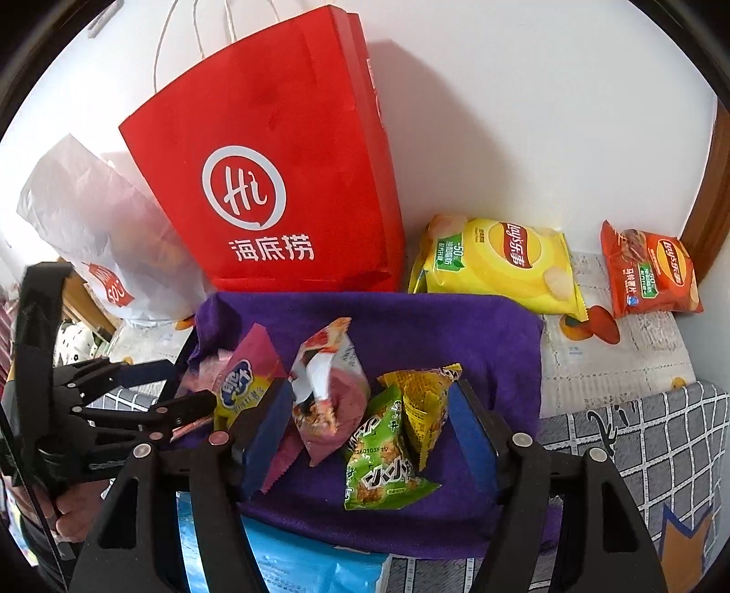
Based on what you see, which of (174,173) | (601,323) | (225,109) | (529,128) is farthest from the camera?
(601,323)

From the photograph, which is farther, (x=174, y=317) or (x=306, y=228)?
(x=174, y=317)

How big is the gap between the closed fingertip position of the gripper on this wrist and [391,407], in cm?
4.9

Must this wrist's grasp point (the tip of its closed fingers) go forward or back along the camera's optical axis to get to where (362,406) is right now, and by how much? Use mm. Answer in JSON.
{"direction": "forward", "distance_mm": 43}

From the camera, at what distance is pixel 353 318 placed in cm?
27.3

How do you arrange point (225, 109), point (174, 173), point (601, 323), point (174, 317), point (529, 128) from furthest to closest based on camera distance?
point (174, 317), point (601, 323), point (529, 128), point (174, 173), point (225, 109)

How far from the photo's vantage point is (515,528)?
4.0 centimetres

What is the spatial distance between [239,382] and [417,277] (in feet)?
0.597

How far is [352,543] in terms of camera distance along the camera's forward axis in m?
0.125

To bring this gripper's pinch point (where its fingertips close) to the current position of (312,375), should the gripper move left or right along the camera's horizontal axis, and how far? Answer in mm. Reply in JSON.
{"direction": "left", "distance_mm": 35}

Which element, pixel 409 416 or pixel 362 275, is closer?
pixel 409 416

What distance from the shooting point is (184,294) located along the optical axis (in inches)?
12.31

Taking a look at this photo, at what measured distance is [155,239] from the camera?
26.3cm

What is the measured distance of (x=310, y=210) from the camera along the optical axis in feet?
0.670

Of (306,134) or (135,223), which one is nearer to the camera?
(306,134)

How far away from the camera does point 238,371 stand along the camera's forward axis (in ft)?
0.625

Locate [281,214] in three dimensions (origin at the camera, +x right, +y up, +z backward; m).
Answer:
(-0.073, 0.079, -0.212)

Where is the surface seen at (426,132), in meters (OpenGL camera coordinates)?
(0.056, 0.178, -0.236)

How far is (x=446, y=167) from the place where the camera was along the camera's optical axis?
0.865 feet

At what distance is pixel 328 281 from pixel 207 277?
0.189 metres

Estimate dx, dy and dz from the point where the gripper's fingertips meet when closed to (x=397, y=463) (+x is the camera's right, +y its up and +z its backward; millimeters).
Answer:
(15, -57, -24)

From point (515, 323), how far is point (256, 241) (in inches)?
9.61

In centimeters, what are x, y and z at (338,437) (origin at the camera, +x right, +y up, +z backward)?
(-2.0, -8.1, -16.6)

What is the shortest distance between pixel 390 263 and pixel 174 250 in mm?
269

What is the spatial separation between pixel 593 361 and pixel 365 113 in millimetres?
287

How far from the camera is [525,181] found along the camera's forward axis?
254mm

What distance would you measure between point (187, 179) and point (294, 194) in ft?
0.356
